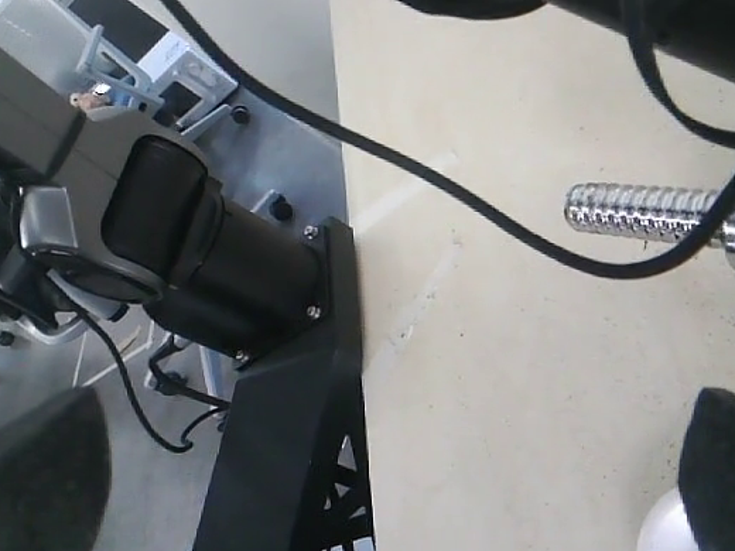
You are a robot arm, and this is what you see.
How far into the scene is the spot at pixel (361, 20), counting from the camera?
0.680 m
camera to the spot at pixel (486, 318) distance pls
0.404 m
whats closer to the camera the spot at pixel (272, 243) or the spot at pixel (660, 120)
the spot at pixel (660, 120)
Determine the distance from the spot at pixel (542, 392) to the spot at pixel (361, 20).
0.459 m
